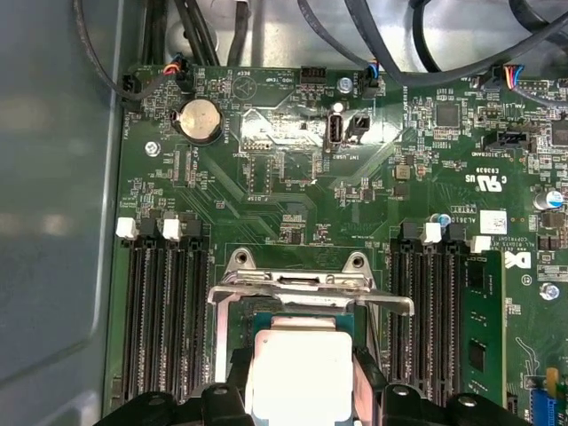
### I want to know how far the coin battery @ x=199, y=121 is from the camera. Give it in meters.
About 0.170 meters from the camera.

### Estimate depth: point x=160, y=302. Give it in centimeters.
Somewhere near 16.5 centimeters.

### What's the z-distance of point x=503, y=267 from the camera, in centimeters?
Point x=503, y=267 sits about 13.6 centimeters away.

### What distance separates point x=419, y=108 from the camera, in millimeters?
Estimated at 175 millimeters.

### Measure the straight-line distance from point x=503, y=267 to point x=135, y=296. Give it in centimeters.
15.9 centimeters or so.

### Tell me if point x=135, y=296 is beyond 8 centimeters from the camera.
Yes.

